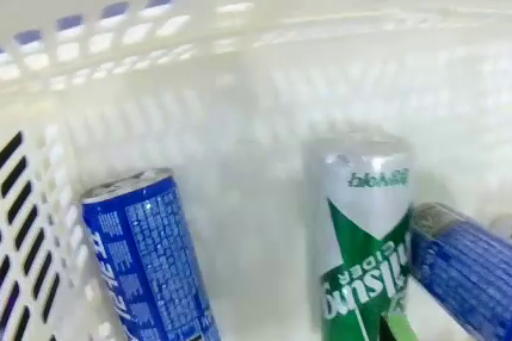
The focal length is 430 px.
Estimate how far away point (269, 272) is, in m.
0.27
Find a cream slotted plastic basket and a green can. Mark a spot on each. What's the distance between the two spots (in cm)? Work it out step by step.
Cream slotted plastic basket: at (296, 70), depth ≈ 23.2 cm
Green can: at (362, 173), depth ≈ 20.8 cm
Gap across the image ≈ 6.8 cm
Depth gap = 23.2 − 20.8 = 2.4 cm
Straight-line distance = √(gap across the image² + depth gap²) = √(6.8² + 2.4²) = 7.2 cm
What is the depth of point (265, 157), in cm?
24.7
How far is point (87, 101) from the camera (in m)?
0.23
